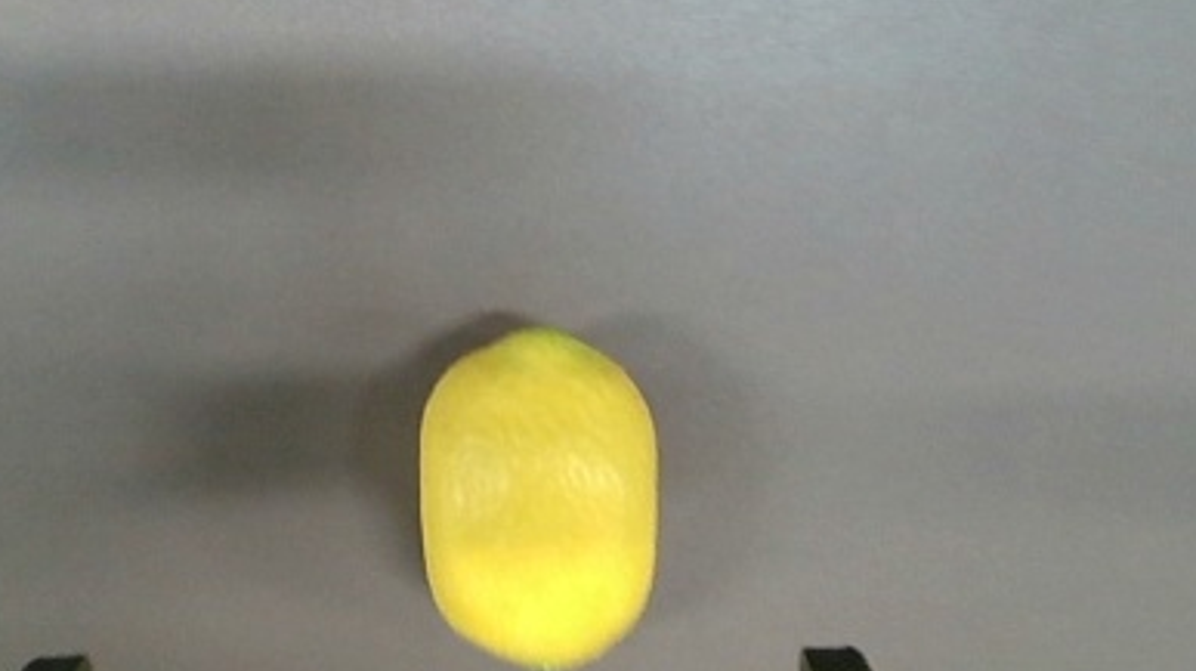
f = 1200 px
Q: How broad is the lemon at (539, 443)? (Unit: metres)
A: 0.055 m
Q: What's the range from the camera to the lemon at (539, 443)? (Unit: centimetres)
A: Maybe 27.0 cm.
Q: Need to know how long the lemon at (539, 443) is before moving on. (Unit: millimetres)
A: Around 80 mm, longest side.
